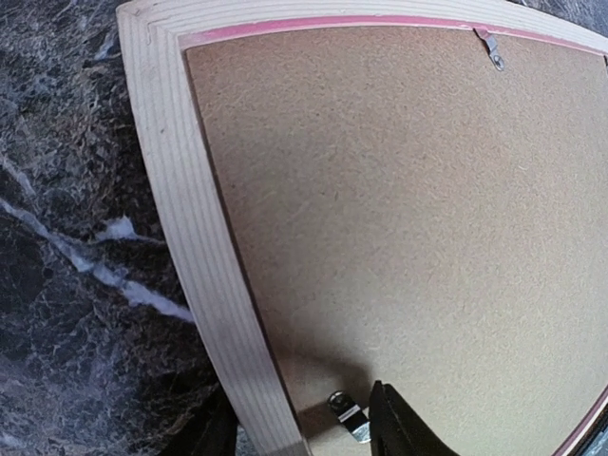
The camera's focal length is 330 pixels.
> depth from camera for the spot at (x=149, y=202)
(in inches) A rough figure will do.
It's roughly 3in from the lens.
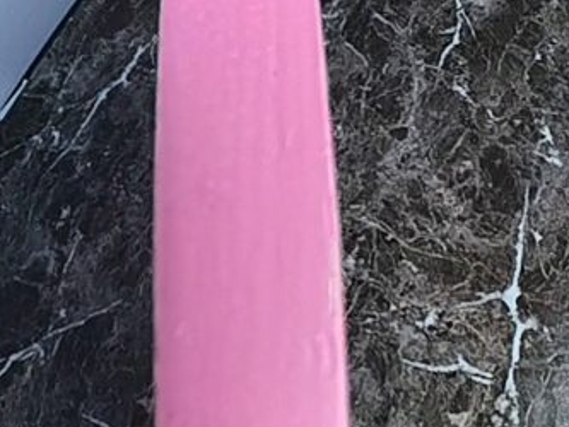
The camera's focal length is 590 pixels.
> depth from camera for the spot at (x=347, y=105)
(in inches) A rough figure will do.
It's roughly 22in from the lens.
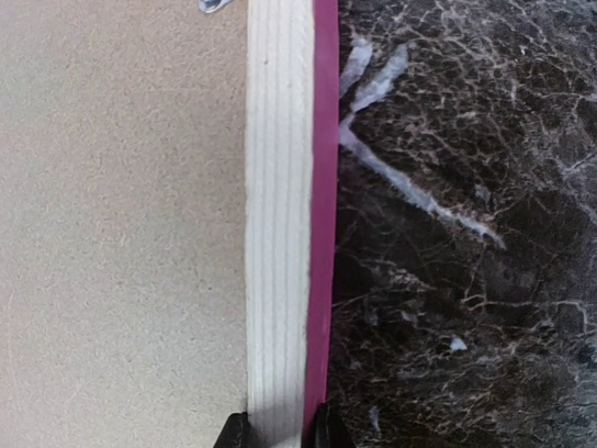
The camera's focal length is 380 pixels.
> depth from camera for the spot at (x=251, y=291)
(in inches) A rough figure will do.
It's roughly 3in from the lens.
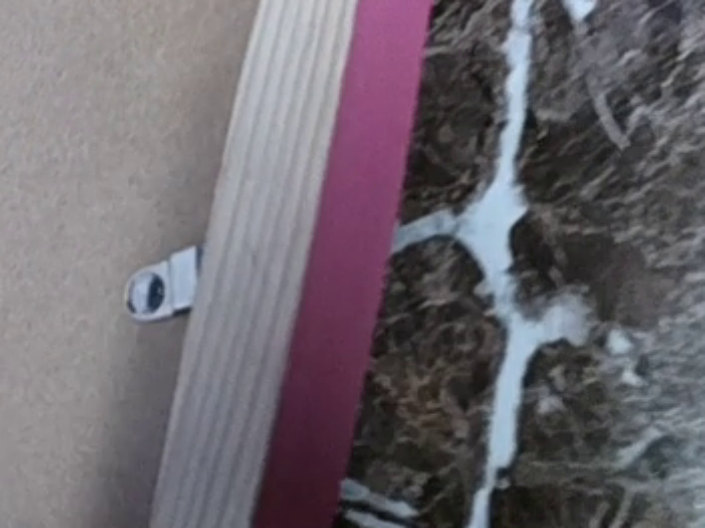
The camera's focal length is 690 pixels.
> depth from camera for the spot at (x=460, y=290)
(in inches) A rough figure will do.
It's roughly 6in from the lens.
